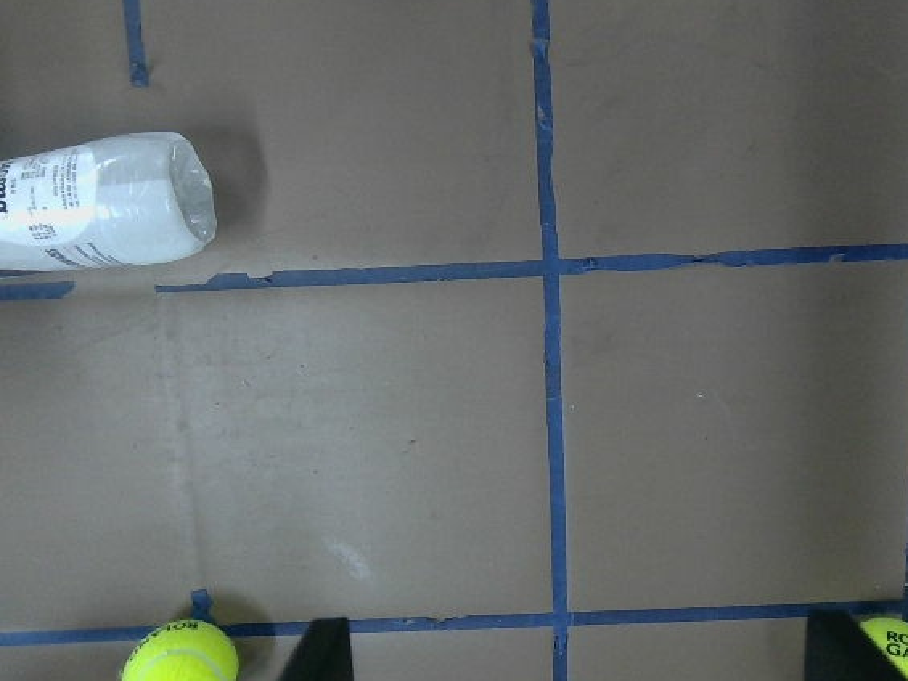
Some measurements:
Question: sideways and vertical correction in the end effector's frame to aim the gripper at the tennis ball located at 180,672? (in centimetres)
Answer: 21.9 centimetres left, then 15.7 centimetres down.

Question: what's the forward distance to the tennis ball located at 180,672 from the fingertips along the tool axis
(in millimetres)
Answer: 280 millimetres.

